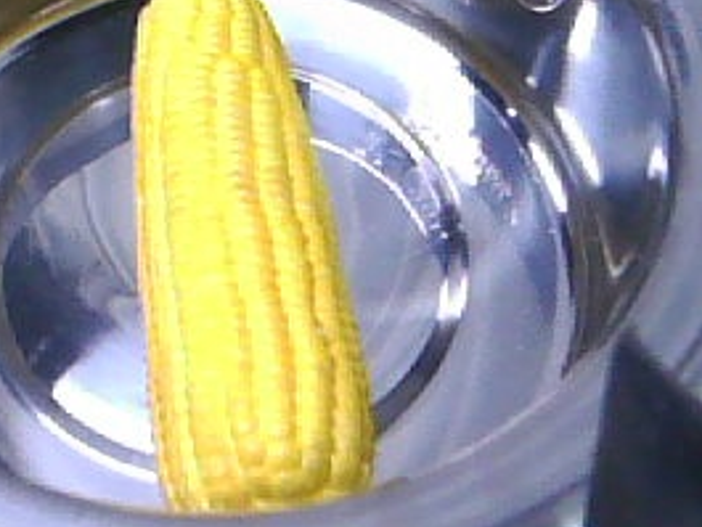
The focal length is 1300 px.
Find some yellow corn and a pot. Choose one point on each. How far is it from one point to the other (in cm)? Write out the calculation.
Yellow corn: at (237, 242), depth ≈ 30.0 cm
Pot: at (674, 30), depth ≈ 28.7 cm
Difference in the image plane ≈ 10.6 cm
Depth difference = 30.0 - 28.7 = 1.3 cm
Total distance = √(difference in the image plane² + depth difference²) = √(10.6² + 1.3²) = 10.7 cm
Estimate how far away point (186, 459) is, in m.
0.270
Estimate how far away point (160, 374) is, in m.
0.289
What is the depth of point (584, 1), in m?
0.323
